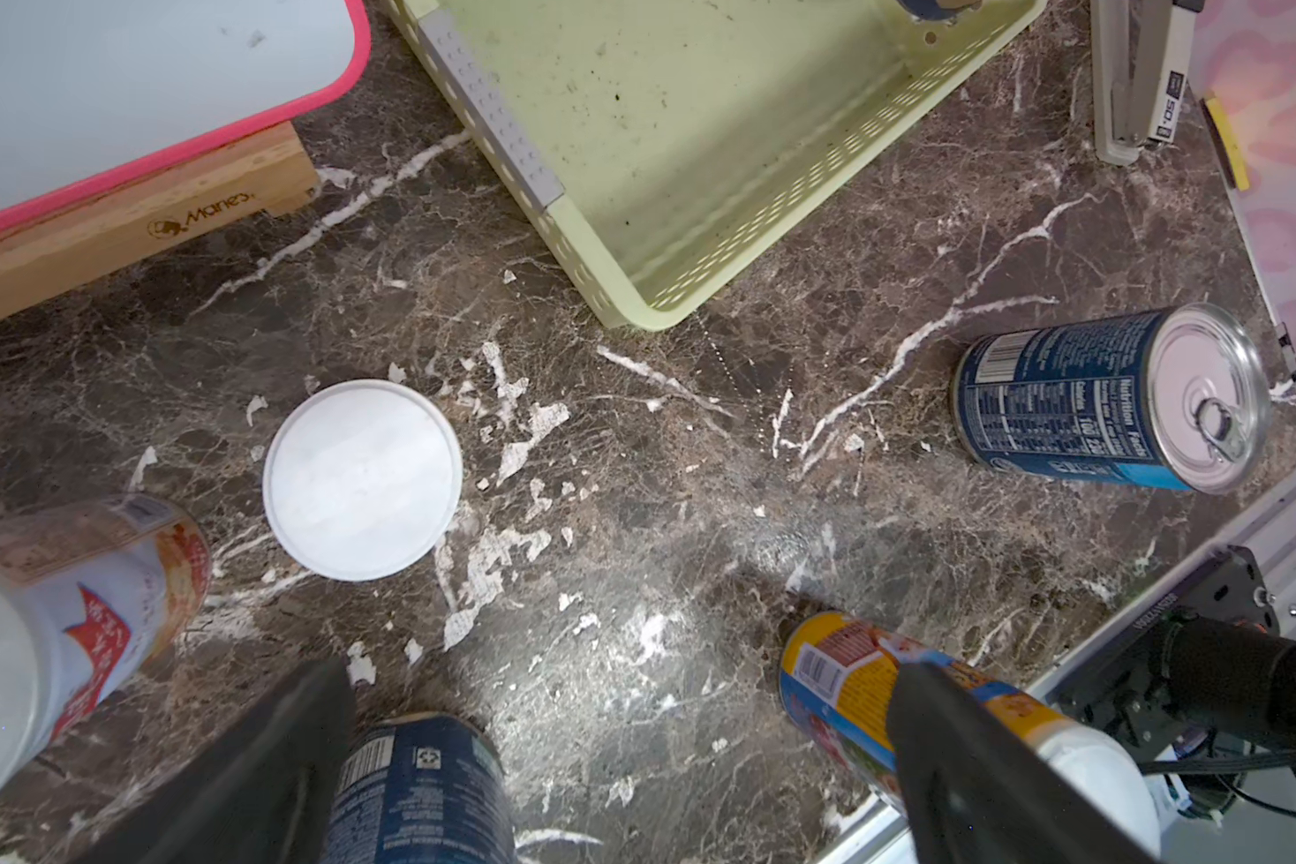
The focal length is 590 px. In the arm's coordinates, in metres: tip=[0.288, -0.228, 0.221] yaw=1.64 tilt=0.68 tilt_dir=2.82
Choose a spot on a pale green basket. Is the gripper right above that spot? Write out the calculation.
Pale green basket: pixel (664, 39)
Spot straight below the gripper: (494, 531)
Error right in the picture ≈ 0.087 m
Error up in the picture ≈ 0.255 m
Picture right, in the arm's axes = (cos(yaw), sin(yaw)) = (cos(1.64), sin(1.64)) = (-0.069, 0.998)
Picture up, in the arm's axes = (-sin(yaw), cos(yaw)) = (-0.998, -0.069)
Move = error right × picture right + error up × picture up = 0.087 × (-0.069, 0.998) + 0.255 × (-0.998, -0.069) = (-0.260, 0.069) m
Target = tip + move = (0.288, -0.228) + (-0.260, 0.069) = (0.028, -0.159) m
Length of the move = √((-0.260)² + 0.069²) = 0.269 m
Lined up (within 0.02 m)? 0.269 ≥ 0.02, so no
